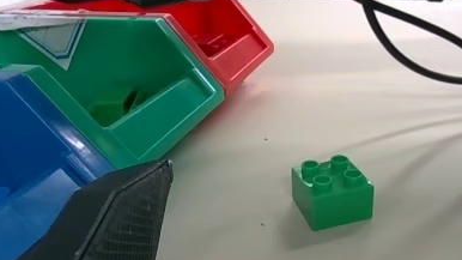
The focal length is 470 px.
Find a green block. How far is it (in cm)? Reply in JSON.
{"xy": [332, 193], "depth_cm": 22.6}
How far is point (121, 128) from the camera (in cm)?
23.1
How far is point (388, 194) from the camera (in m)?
0.256
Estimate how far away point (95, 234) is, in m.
0.067
